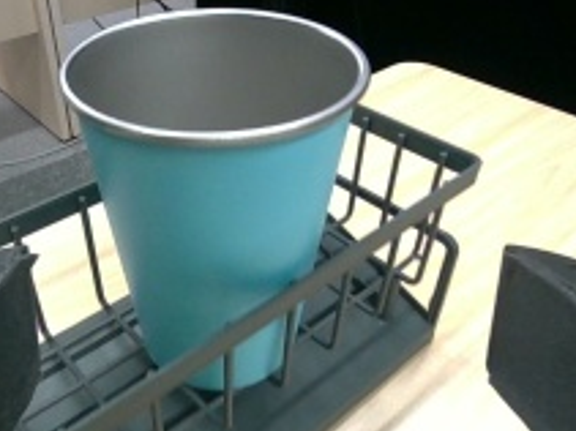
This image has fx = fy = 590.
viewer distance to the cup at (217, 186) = 0.15 m.
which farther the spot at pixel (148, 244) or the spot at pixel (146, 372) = The spot at pixel (146, 372).
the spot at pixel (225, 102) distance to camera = 0.21 m.
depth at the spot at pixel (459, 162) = 0.24 m.
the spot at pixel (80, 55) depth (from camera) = 0.17 m.
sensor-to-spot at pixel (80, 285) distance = 0.32 m.
